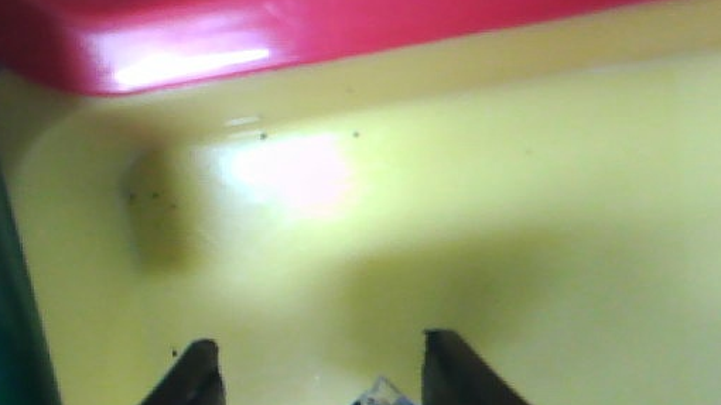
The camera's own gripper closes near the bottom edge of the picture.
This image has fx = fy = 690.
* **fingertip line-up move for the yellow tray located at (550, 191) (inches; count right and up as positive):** 1.9, 0.8
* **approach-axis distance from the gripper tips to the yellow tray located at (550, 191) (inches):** 1.9
